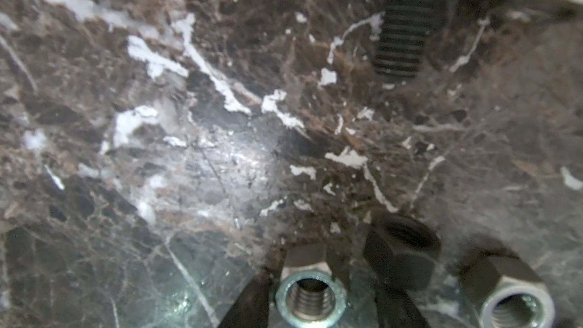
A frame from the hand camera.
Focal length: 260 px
How wide does the black nut at pixel (401, 245) measure?
1: 37 mm 2: 63 mm 3: 107 mm 4: 22 mm
Answer: 4
Looking at this photo, what's the depth of the silver nut at pixel (505, 292)?
1: 35 mm 2: 53 mm 3: 81 mm
Answer: 3
